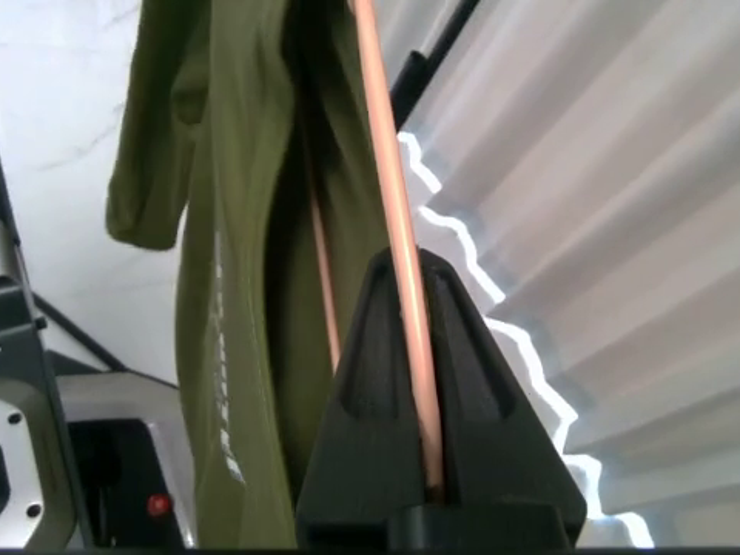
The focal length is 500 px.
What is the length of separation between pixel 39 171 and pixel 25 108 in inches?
8.25

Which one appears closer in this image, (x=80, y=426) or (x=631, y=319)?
(x=80, y=426)

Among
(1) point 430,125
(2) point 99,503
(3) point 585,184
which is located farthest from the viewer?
(1) point 430,125

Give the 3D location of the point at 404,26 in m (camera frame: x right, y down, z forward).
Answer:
(0.114, -0.824, 1.629)

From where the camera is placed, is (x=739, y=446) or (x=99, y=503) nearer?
(x=99, y=503)

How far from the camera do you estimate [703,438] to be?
1103 millimetres

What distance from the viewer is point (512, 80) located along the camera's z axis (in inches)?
53.33

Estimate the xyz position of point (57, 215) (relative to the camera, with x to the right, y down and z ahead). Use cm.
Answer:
(-72.1, -14.4, 113.4)

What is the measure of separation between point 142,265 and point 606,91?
117.2cm

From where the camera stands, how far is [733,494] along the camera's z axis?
1.067 metres

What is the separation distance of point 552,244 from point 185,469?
3.483ft

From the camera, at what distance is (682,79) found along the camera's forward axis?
40.50 inches

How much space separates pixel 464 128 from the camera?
1.550 metres

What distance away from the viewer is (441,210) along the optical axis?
5.363 feet

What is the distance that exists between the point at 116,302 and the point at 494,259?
105.3 centimetres

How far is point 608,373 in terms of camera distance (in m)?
1.289

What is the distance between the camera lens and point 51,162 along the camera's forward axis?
47.04 inches

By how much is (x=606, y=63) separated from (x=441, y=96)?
580 mm

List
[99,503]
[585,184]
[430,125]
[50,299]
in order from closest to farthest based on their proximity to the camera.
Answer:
[99,503] → [50,299] → [585,184] → [430,125]

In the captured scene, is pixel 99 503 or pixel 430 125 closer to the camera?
pixel 99 503

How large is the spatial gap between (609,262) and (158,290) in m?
1.094

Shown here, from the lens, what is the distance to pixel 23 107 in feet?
4.070

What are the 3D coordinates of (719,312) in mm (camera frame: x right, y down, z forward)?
(737, 73, 1047)
